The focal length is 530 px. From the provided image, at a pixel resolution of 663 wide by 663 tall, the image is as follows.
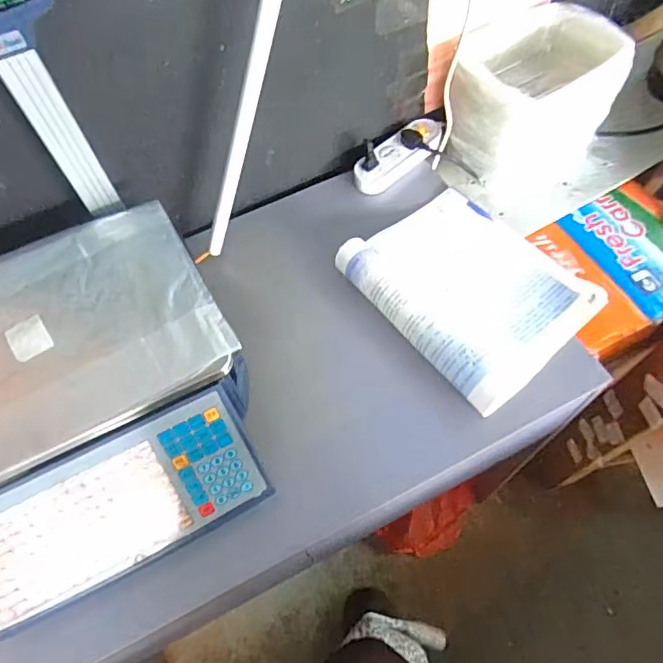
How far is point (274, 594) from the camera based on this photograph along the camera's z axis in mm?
1351

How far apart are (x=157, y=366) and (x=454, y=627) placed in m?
1.168

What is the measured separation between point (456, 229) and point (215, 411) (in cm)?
48.0

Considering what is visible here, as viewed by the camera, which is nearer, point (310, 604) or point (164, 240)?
point (164, 240)

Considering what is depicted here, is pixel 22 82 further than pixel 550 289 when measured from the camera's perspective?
No

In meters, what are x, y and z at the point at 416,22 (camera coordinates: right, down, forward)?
(0.122, -0.442, 0.754)

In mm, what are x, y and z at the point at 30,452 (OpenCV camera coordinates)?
(-300, 121, 524)

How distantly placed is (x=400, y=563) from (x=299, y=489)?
2.482 feet

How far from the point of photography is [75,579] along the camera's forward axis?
56.1 cm

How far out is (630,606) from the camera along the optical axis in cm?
132.3

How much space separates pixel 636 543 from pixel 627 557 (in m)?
0.042

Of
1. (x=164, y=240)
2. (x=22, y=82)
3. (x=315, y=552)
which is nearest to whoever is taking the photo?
(x=22, y=82)

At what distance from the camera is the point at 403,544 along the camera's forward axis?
1.375 metres

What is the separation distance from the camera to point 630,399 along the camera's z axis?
99.8 cm

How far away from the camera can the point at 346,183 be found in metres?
0.862

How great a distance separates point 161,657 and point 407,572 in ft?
2.104

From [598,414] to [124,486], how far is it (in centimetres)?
97.2

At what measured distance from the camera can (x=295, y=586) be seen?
134.7 centimetres

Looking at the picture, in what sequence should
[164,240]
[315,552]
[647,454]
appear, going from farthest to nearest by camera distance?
1. [647,454]
2. [315,552]
3. [164,240]

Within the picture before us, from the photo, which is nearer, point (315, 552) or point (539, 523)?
point (315, 552)

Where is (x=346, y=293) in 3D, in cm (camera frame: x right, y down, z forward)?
(2.2, -5.6, 78.5)

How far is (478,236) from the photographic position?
2.683 ft

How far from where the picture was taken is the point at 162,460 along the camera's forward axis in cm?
56.5
